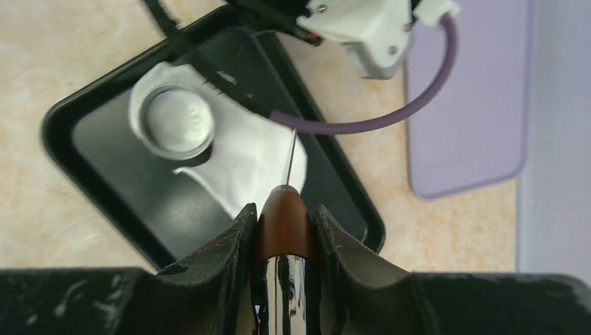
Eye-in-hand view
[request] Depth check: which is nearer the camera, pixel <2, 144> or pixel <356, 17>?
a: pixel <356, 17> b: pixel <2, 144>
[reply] a
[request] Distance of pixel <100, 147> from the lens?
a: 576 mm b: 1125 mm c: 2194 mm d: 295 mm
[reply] d
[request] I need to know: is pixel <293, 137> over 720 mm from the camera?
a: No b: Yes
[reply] a
